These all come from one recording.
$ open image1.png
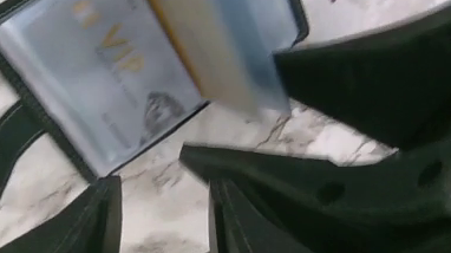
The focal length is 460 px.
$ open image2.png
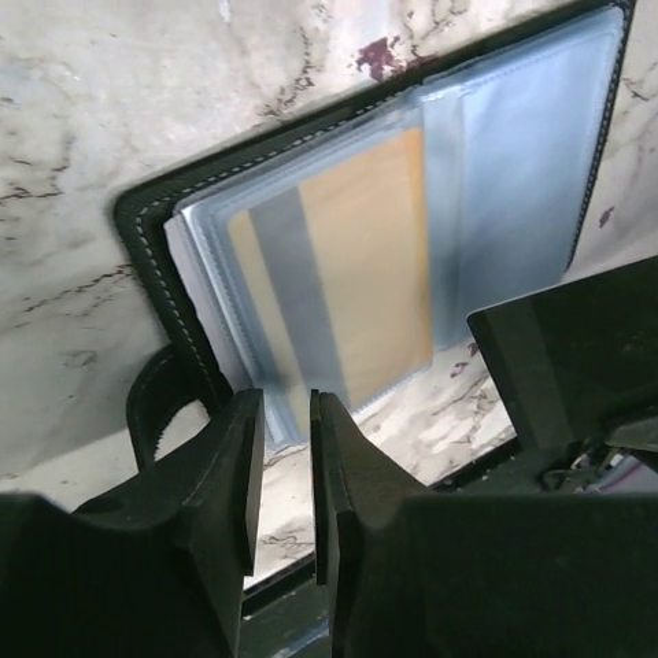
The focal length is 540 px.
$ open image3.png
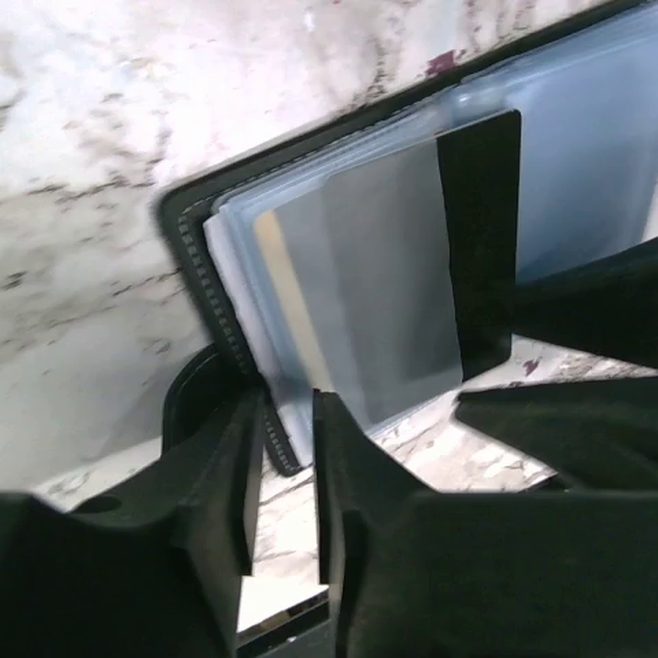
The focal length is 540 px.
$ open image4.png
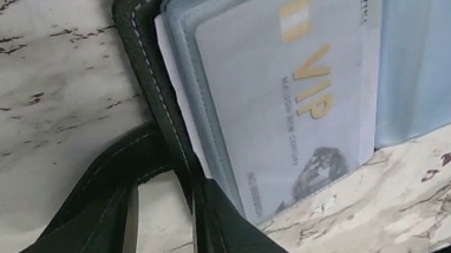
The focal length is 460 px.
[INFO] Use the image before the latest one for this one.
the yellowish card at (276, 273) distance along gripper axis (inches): 0.5
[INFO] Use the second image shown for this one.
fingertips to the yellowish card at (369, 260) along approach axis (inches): 1.1
